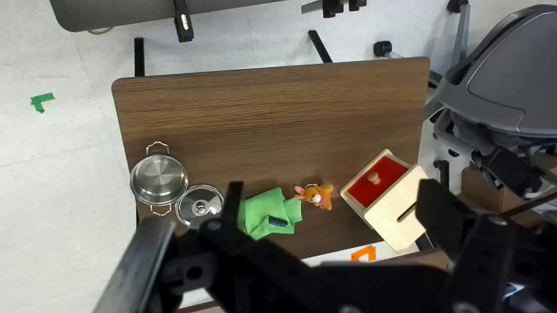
**Question:** If the metal lid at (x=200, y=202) stays put and the orange plush toy is nudged sideways toward it, is the orange plush toy nudged right or left?
**Answer:** Left

**Question:** To grab the metal lid from the side while staying clear of the orange plush toy, approach from its left or right side, camera's view?
**Answer:** Left

